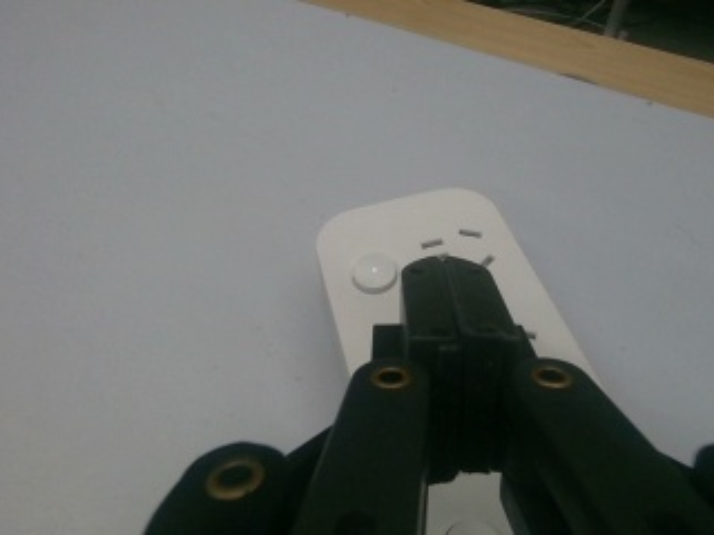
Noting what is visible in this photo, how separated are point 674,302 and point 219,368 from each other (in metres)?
0.176

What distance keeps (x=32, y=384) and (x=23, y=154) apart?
0.450 ft

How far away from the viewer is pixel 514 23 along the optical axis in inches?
12.97

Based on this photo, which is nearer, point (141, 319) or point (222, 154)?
point (141, 319)

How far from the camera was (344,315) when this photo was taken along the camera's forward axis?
151 millimetres

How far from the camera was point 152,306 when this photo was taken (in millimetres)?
196

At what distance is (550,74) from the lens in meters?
0.277

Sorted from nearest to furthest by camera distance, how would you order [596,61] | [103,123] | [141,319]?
[141,319]
[103,123]
[596,61]

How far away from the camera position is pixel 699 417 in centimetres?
15.6

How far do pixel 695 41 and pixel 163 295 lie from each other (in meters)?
1.755

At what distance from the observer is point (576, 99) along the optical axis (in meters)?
0.262

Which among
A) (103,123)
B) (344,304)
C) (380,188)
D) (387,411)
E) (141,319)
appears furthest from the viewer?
(103,123)

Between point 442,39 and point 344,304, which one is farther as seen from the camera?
point 442,39

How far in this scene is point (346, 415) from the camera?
65 millimetres

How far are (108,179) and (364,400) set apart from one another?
0.221 metres

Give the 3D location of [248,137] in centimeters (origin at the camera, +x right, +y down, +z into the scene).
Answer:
(-5.6, -6.8, 25.6)

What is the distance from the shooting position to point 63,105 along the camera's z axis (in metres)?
0.281

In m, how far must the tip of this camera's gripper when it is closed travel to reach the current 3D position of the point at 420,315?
0.032

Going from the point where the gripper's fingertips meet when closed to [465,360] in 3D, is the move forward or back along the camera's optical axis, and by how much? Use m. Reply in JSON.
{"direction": "back", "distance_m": 0.038}

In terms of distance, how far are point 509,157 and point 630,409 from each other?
13.1 centimetres

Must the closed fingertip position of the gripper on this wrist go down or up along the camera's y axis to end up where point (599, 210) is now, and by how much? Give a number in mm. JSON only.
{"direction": "up", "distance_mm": 32}

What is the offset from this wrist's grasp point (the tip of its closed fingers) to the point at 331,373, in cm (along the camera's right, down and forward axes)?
(-2.5, 3.1, 6.2)

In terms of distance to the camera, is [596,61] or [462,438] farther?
[596,61]

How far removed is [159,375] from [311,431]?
0.059 meters

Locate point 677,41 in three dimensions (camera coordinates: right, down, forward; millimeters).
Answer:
(967, -685, 1391)

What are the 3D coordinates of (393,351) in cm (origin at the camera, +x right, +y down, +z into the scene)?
(0.7, 1.5, 8.5)

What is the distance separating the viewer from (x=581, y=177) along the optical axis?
0.227 m
